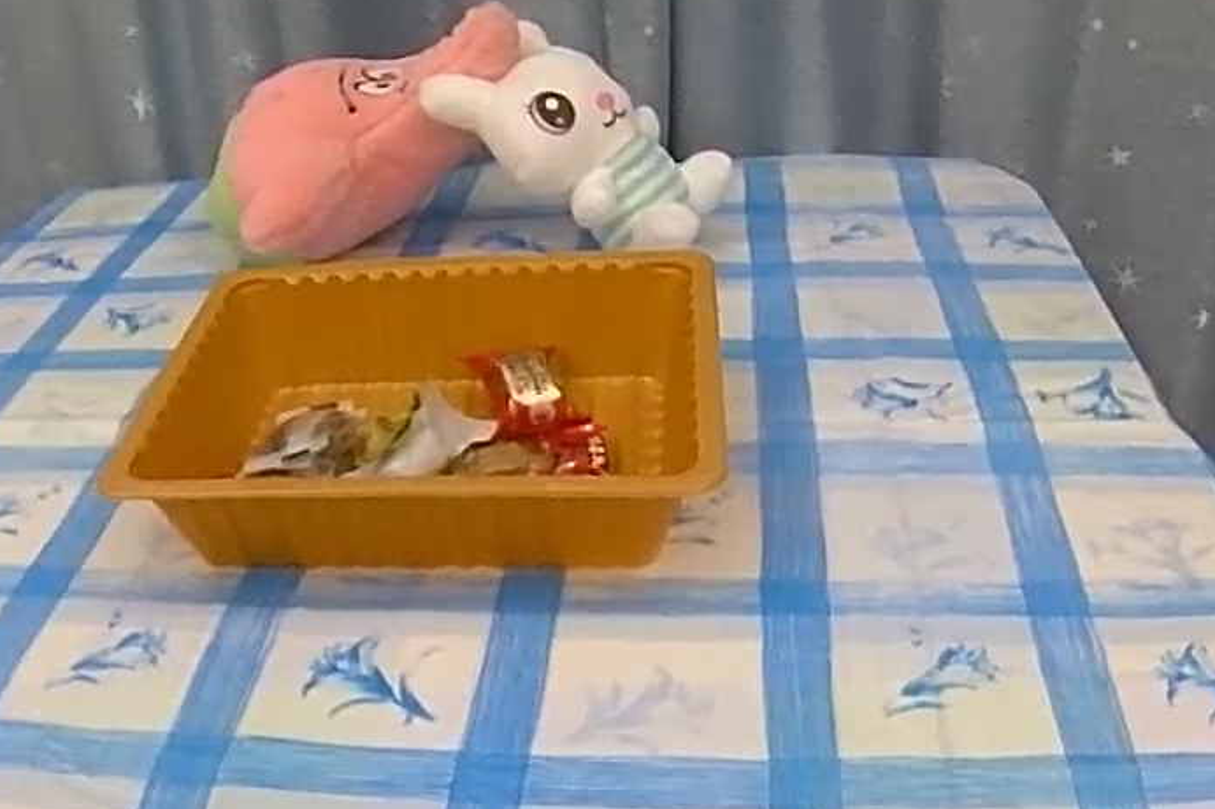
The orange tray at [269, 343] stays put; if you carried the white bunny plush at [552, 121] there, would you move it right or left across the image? left
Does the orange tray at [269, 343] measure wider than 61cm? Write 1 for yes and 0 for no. 0
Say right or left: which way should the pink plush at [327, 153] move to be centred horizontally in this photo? right
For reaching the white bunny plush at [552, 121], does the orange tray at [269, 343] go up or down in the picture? up
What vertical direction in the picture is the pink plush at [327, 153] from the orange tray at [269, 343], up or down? up
